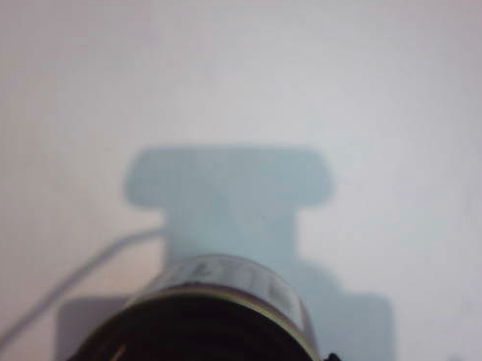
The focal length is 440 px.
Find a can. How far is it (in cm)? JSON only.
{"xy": [208, 352], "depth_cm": 8.5}
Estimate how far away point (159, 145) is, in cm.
18.9
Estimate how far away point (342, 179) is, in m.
0.191
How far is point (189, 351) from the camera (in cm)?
8.5
